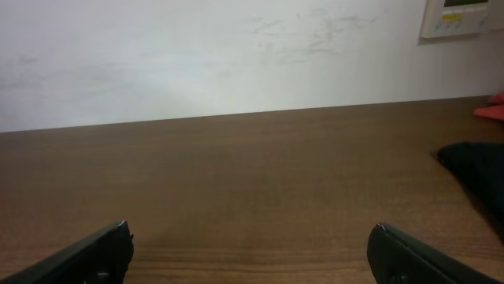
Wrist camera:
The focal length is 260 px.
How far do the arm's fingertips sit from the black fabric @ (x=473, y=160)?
0.399m away.
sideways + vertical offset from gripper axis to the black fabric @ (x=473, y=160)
Go 0.307m to the right and 0.098m down.
